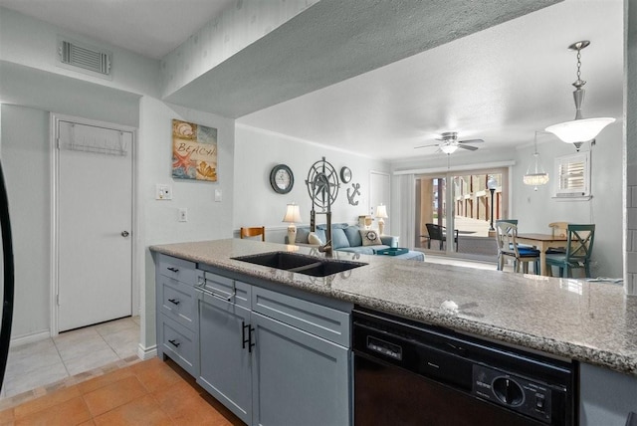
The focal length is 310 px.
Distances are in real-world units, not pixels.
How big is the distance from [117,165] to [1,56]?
1505 millimetres

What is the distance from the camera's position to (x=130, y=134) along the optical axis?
3.23m

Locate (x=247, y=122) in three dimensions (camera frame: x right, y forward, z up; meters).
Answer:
(-0.99, 4.38, 1.26)

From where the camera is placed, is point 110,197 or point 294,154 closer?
point 110,197

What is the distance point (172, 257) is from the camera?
216cm

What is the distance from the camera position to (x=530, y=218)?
5.62 metres

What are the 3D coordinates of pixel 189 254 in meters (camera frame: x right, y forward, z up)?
(-0.80, 1.95, -0.26)

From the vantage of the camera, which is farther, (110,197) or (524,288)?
(110,197)

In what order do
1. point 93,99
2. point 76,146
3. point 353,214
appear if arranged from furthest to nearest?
1. point 353,214
2. point 76,146
3. point 93,99

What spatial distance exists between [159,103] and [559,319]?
2.68 metres

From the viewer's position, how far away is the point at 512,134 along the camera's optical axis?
487 cm

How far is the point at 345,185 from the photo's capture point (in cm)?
631

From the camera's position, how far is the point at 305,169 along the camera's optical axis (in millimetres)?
5449

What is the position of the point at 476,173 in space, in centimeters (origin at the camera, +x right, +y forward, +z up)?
(331, 657, 82)

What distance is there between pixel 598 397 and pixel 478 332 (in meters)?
0.26

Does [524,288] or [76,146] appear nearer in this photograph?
[524,288]

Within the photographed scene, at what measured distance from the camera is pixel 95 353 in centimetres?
247

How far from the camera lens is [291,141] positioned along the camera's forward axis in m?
5.20

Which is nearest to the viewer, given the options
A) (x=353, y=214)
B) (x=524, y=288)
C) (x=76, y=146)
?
(x=524, y=288)

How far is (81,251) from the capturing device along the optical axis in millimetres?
2965

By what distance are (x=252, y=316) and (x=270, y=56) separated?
53.6 inches

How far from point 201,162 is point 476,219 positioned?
21.0 ft

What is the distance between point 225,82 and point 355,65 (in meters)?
0.86
